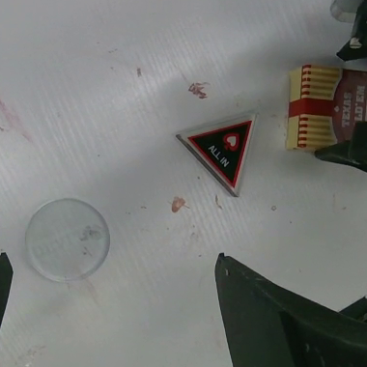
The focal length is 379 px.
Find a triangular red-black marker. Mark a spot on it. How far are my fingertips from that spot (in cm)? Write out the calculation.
Where the fingertips would meet: pixel (111, 265), depth: about 14.9 cm
Triangular red-black marker: pixel (221, 148), depth: about 29.9 cm
Forward = object depth - fingertip depth = 29.9 - 14.9 = 15.0 cm
Right of the fingertips: about 8.0 cm
Down from the fingertips: about -7.4 cm
Total distance = sqrt(forward^2 + right^2 + down^2) = sqrt(15.0^2 + 8.0^2 + (-7.4)^2) = 18.5 cm
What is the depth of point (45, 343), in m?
0.291
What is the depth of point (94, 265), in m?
0.293
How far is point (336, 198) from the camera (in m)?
0.331
